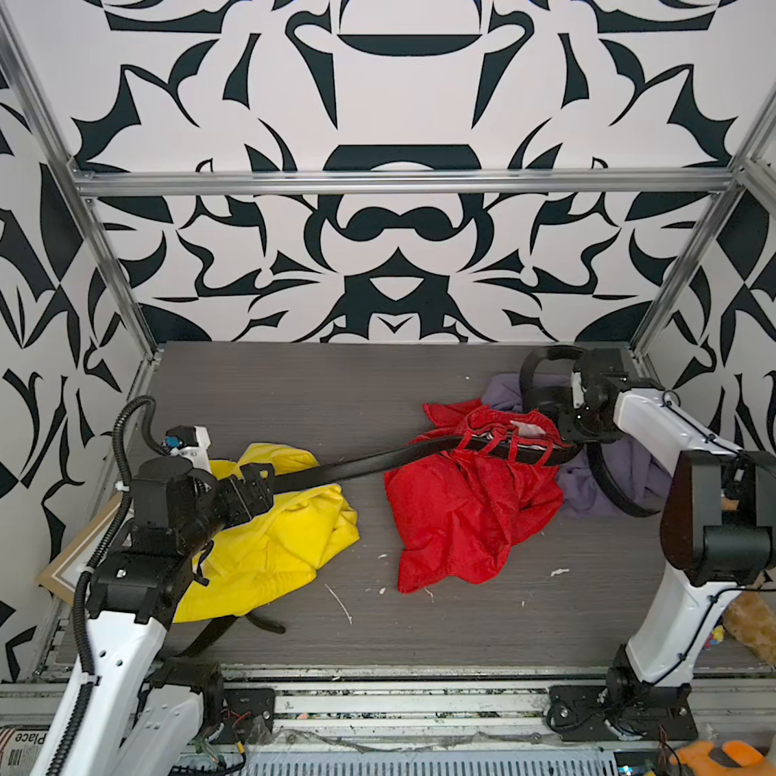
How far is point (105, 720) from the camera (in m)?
0.43
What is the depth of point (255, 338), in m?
1.25
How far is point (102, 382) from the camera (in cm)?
109.1
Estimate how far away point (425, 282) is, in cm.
114.4
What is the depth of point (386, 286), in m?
1.14
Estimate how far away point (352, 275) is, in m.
1.12
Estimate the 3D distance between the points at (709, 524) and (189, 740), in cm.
63.0
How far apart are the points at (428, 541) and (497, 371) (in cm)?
51.5
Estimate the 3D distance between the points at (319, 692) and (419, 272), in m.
0.81
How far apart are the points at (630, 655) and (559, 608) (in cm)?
19.1
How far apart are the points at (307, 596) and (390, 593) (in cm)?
13.8
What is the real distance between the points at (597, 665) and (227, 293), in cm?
98.8
